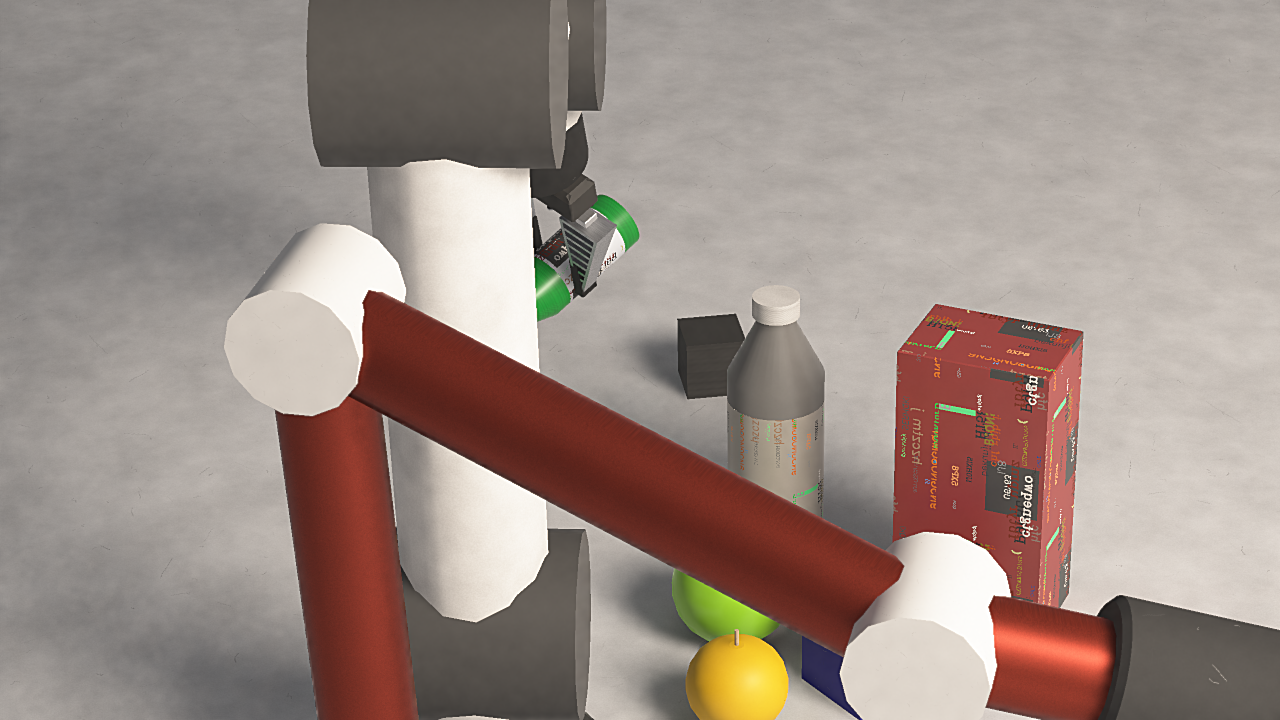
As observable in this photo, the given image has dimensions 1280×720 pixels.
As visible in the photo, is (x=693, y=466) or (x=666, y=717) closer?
(x=693, y=466)

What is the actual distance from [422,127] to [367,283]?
8.27 inches

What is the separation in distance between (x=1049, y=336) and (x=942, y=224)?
0.574m

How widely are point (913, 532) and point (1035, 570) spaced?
0.079 m

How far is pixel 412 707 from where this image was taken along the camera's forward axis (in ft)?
4.402

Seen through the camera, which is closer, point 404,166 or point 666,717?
point 404,166

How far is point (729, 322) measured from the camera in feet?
7.021

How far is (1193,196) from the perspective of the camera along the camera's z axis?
2406 mm

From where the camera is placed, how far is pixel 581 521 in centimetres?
198.8

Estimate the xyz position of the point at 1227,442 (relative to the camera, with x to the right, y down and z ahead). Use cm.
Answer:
(40.2, 5.6, 206.2)

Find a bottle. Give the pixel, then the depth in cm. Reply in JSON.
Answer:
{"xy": [778, 403], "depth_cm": 188.0}

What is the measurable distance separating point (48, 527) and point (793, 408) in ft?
1.663

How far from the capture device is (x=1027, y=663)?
1166mm

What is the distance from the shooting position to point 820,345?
219.7cm

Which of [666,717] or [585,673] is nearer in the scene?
[585,673]

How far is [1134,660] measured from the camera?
3.809 feet

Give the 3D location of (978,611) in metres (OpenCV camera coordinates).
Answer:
(0.131, 0.097, 1.164)

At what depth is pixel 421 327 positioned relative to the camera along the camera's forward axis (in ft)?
4.042
